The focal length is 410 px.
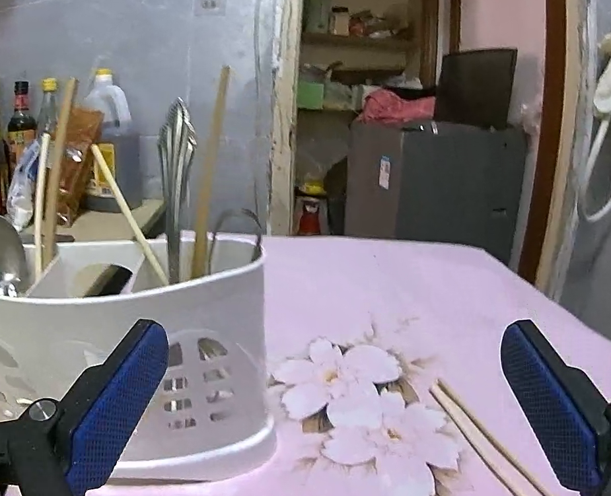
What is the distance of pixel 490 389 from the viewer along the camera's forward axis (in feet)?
0.92

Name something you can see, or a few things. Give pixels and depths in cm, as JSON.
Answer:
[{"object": "pink flowered table", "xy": [395, 292], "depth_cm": 43.5}, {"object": "open doorway", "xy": [428, 61], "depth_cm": 182.6}, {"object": "white slotted utensil holder", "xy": [178, 342], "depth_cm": 17.4}]

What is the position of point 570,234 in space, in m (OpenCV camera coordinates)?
(0.680, -0.020, 0.886)

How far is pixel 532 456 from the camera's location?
212mm

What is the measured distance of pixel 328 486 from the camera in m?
0.20

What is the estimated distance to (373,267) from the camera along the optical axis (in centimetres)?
49.6

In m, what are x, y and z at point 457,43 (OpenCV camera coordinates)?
(0.731, -0.978, 1.682)

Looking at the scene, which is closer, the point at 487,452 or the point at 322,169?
the point at 487,452

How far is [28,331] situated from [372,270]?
395 mm

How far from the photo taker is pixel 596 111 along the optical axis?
687 millimetres

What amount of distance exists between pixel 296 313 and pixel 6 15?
85.7 centimetres

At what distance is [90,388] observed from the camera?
0.08 metres

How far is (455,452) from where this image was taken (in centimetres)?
22.7

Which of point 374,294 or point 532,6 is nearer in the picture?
point 374,294

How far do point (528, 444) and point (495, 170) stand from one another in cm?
117.0

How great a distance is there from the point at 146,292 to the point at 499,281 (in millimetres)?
431

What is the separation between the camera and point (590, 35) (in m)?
0.71

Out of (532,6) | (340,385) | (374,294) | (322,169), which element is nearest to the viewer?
(340,385)
